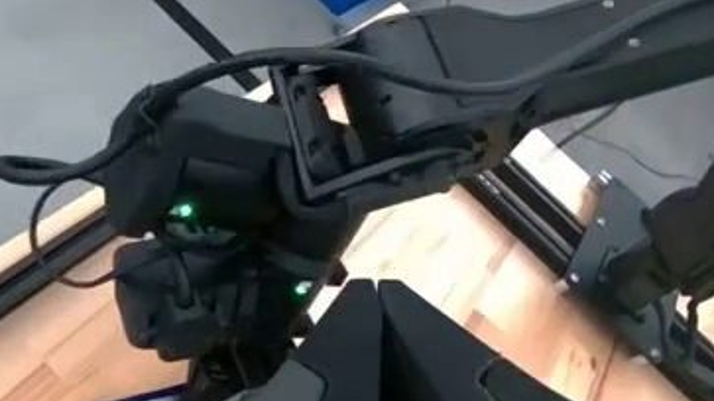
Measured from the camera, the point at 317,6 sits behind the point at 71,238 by 176.2 centimetres.
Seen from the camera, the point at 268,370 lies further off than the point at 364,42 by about 5.7 centimetres.
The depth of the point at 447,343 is 8.0 centimetres.
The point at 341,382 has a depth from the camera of 6.9 centimetres.
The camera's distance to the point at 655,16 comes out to 29.3 centimetres.
